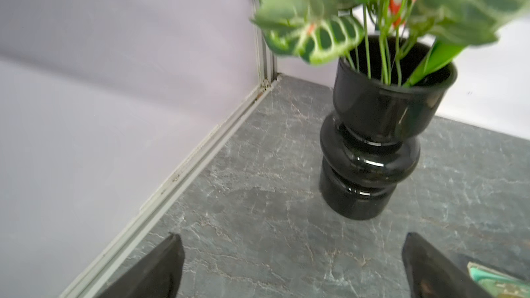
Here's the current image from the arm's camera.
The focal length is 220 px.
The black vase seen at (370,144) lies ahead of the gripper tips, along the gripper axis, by 11.5cm.
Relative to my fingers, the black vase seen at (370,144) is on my right.
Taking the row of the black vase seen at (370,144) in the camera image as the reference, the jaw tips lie below it.
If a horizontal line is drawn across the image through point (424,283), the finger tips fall above it.
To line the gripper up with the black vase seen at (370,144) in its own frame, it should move 7.8cm to the right and 2.6cm down.
